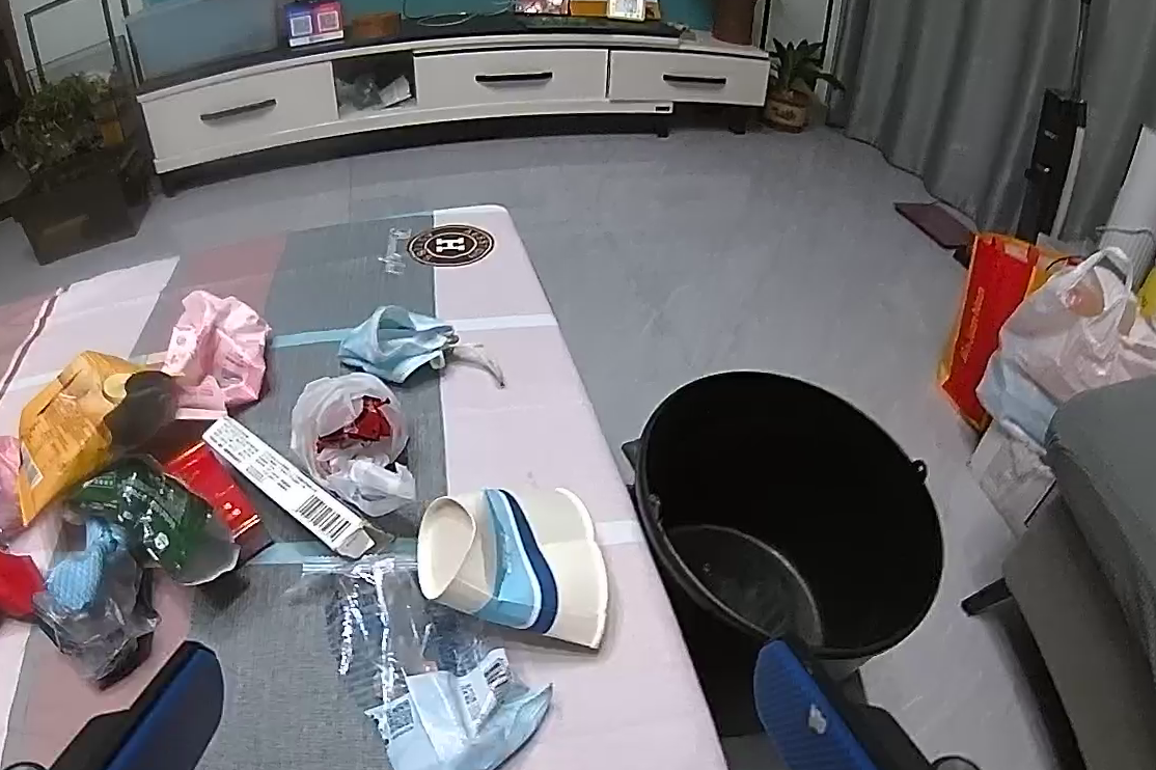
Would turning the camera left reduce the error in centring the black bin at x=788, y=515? No
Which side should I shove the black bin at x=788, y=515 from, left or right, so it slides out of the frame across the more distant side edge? Right
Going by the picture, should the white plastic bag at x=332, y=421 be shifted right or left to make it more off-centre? Left
